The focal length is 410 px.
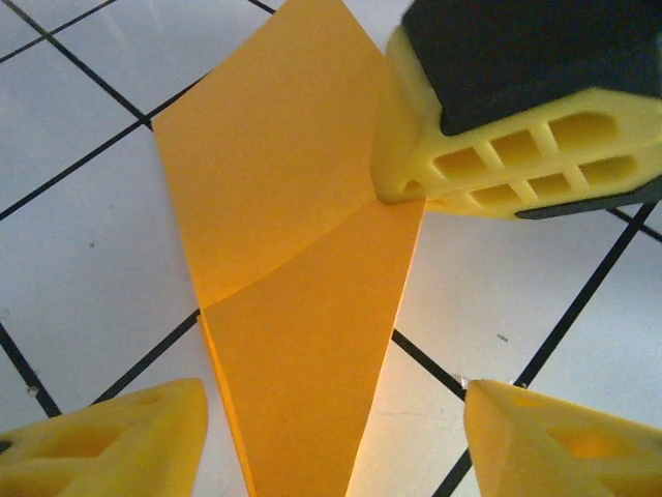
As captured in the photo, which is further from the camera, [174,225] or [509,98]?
[174,225]

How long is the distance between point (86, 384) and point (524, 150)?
0.15 m

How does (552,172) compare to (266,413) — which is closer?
(552,172)

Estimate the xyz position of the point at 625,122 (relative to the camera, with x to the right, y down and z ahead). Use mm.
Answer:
(51, -22, 70)

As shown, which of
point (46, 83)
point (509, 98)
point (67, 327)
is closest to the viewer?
point (509, 98)

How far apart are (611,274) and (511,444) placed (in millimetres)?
112

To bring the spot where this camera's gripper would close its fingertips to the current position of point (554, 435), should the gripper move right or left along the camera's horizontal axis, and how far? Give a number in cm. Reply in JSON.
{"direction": "right", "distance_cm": 3.7}

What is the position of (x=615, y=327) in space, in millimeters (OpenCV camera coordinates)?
(101, 27, 143)

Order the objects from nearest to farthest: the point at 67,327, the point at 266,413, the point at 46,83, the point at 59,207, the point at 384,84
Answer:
the point at 384,84 → the point at 266,413 → the point at 67,327 → the point at 59,207 → the point at 46,83

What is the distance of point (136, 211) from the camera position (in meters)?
0.17

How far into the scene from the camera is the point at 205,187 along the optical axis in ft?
0.56

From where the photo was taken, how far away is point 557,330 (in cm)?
14.4

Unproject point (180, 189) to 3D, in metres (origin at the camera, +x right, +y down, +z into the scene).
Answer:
(-0.064, -0.026, 0.176)

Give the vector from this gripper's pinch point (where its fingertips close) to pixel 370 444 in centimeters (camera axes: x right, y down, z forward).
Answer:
(1.2, 2.7, 3.6)

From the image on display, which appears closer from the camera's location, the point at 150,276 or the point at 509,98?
the point at 509,98

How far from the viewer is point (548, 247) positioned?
0.521ft

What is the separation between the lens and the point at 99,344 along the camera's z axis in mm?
149

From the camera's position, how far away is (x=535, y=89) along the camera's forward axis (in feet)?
0.22

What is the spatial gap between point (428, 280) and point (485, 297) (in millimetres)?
21

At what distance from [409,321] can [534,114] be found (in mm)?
91

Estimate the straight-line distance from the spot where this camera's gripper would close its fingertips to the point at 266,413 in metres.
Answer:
0.04

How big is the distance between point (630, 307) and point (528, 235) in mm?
43

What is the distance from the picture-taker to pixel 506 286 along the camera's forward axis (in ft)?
0.50

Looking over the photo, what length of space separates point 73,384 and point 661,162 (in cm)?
17.9

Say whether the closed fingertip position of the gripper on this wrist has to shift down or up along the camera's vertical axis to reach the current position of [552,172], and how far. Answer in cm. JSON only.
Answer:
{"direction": "up", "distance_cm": 5.1}

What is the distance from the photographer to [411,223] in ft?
0.36

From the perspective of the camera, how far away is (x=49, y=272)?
163 mm
